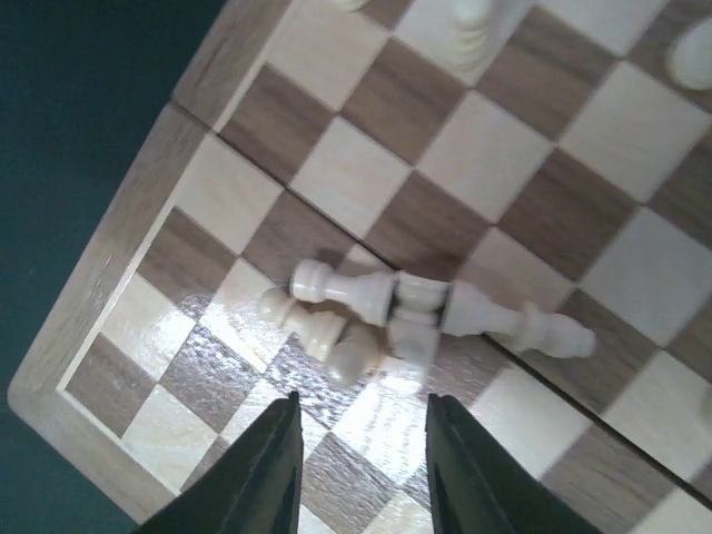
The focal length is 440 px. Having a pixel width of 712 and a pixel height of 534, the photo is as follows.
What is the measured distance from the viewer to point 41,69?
0.621 ft

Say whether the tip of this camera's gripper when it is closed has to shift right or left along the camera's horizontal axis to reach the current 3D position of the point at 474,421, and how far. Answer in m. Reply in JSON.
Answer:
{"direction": "right", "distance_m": 0.019}

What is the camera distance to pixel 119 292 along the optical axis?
16.3 cm

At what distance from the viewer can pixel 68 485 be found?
20.2 cm

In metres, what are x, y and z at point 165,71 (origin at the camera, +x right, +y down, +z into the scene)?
(-0.077, -0.081, 0.178)

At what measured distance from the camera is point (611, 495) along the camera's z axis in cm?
13.4

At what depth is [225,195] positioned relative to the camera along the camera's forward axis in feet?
0.495

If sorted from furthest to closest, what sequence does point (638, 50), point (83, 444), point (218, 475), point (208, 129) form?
point (83, 444) > point (208, 129) > point (638, 50) > point (218, 475)

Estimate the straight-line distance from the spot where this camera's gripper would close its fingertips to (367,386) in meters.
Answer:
0.052

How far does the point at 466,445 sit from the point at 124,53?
0.653 feet

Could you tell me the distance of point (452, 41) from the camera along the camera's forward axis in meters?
0.132

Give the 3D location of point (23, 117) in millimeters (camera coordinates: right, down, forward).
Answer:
(-147, -68, 193)

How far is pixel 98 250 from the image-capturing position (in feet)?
0.536

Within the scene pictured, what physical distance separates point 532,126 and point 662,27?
0.043 meters

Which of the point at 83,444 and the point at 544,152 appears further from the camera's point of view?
the point at 83,444

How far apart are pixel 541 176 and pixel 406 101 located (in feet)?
0.155

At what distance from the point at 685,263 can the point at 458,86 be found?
8.5cm

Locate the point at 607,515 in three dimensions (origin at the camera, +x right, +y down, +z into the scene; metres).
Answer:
(0.080, 0.077, 0.135)

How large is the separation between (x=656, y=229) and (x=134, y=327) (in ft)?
0.585

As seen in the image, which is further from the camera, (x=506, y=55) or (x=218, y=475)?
(x=506, y=55)

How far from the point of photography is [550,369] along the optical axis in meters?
0.134

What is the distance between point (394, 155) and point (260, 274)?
0.060 m

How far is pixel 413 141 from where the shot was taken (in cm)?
13.7

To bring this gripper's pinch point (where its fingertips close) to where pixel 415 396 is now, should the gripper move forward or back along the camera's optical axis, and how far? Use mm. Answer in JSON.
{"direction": "forward", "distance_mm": 48}

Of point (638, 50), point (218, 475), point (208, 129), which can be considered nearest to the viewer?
point (218, 475)

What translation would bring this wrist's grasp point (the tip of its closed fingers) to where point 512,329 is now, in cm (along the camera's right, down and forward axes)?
(4.3, -1.6, 2.9)
